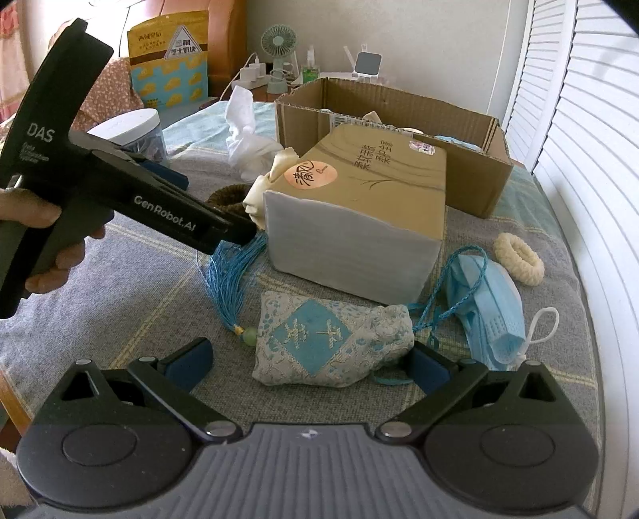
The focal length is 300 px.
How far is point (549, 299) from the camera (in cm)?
17.0
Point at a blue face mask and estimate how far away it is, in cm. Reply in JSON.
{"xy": [491, 316], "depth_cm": 12.5}
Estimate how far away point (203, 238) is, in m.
0.157
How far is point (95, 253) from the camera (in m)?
0.200
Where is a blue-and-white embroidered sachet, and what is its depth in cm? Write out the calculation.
Position in the image: (309, 341)
Edge pixels: (330, 386), (339, 301)
Size in the image = sqrt((339 - 330)**2 + (386 - 301)**2) = 85 px
True size ~ 4.0 cm
Distance from the camera = focal length * true size / size in the image = 300 * 4.0 / 85 = 14.1 cm
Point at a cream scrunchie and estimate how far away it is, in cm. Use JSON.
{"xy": [513, 253], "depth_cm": 16.8}
